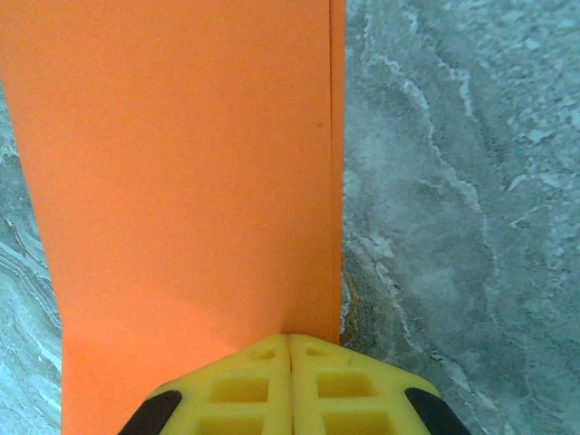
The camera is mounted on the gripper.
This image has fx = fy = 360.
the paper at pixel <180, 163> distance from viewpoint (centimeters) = 8.7
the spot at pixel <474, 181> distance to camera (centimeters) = 6.6
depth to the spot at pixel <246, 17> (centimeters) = 7.2
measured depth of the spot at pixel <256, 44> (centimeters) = 7.3
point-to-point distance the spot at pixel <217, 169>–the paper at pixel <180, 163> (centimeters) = 1.0
